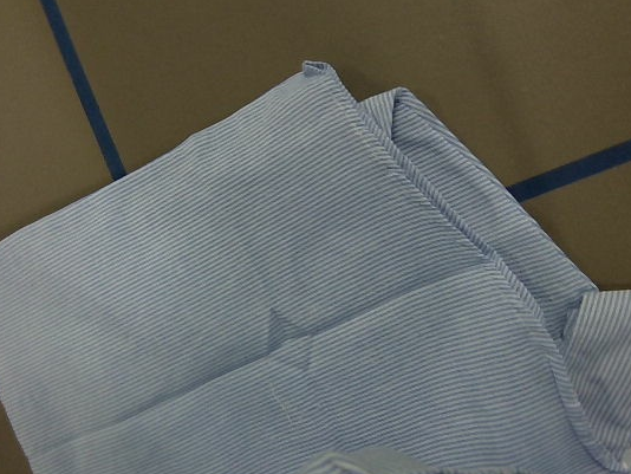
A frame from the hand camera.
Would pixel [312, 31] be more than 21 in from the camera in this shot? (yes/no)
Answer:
No.
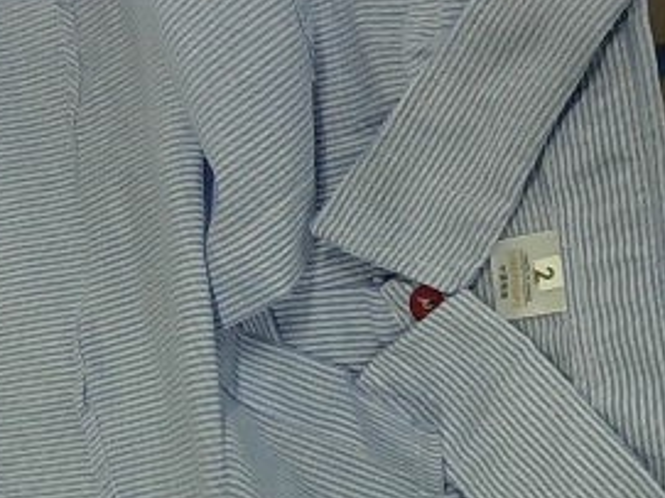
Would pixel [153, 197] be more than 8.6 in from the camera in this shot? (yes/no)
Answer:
Yes.
